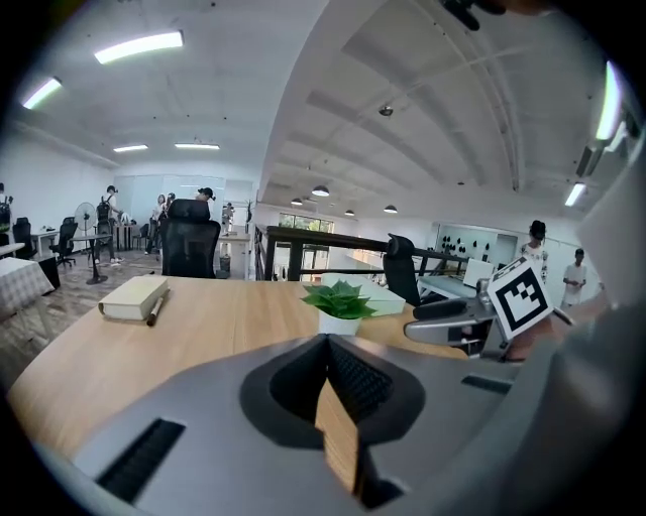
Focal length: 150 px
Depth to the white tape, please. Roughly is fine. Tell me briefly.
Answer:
I don't see any white tape in this image.
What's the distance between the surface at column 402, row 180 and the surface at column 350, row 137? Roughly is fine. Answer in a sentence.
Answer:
The straight-line distance between the surface at column 402, row 180 and the surface at column 350, row 137 is 9 feet.
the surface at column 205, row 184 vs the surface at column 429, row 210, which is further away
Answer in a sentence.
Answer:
Of the two, the surface at column 205, row 184 and the surface at column 429, row 210, the farther is the surface at column 429, row 210.
